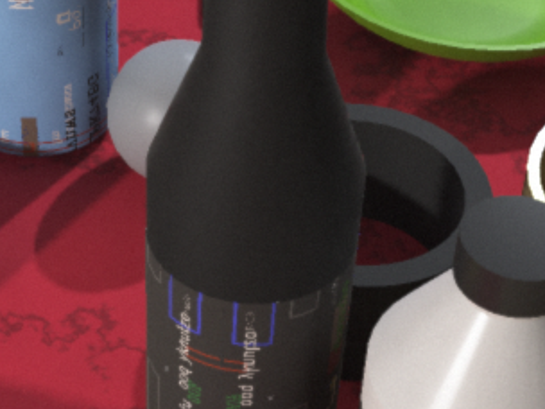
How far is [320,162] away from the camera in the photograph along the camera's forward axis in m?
0.408

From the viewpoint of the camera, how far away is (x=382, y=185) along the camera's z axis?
60.9 cm

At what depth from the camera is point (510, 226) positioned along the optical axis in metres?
0.391

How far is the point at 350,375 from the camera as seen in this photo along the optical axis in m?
0.558

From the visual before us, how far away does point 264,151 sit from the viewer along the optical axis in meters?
0.401

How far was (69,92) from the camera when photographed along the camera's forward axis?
61.3cm

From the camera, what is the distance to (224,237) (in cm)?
41.1

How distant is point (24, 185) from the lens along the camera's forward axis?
0.625 metres
